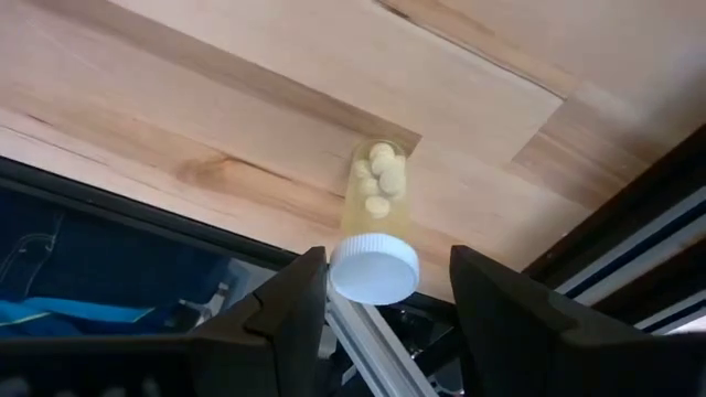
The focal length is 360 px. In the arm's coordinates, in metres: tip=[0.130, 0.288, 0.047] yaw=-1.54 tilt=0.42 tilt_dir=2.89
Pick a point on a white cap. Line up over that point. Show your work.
White cap: pixel (375, 274)
Going straight down, the gripper lands at: (394, 260)
Error right in the picture ~ -0.005 m
Error up in the picture ~ 0.003 m
Picture right, in the arm's axes = (cos(yaw), sin(yaw)) = (cos(-1.54), sin(-1.54)) = (0.031, -1.000)
Picture up, in the arm's axes = (-sin(yaw), cos(yaw)) = (1.000, 0.031)
Move = error right * picture right + error up * picture up = -0.005 * (0.031, -1.000) + 0.003 * (1.000, 0.031) = (0.003, 0.005) m
New position = tip + move = (0.130, 0.288) + (0.003, 0.005) = (0.133, 0.293) m
Distance to move = sqrt(0.003**2 + 0.005**2) = 0.006 m
Lined up before moving (within 0.02 m)? 0.006 < 0.02, so yes
